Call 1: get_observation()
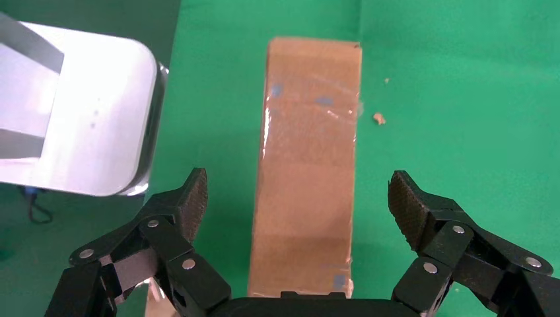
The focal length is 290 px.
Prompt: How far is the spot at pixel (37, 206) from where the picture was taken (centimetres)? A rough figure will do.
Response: 118 cm.

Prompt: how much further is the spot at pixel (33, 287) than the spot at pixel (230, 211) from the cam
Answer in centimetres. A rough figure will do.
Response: 72 cm.

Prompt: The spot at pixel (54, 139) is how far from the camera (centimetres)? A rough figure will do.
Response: 78 cm.

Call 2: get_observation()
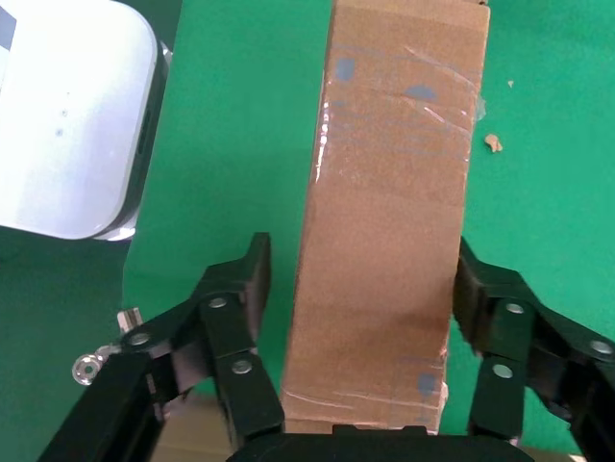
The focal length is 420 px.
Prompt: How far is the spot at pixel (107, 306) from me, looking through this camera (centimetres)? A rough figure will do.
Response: 119 cm.

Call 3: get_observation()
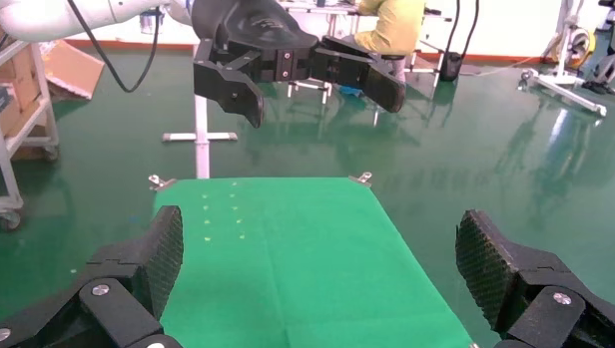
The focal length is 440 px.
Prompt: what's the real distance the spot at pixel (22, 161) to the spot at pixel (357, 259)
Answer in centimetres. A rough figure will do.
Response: 280 cm.

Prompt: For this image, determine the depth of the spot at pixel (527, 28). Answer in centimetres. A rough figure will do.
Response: 537 cm.

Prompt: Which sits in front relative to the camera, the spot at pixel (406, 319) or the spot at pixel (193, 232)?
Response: The spot at pixel (406, 319).

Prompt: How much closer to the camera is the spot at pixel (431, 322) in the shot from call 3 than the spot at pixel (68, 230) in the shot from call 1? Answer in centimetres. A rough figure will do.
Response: 28 cm.

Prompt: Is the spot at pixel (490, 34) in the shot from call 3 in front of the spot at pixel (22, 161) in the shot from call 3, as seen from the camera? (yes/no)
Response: No.

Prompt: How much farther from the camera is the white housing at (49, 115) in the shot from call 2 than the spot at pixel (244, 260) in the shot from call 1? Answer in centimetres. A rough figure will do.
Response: 38 cm.

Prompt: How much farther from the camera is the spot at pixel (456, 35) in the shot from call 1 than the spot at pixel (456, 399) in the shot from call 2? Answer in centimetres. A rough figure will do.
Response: 6 cm.

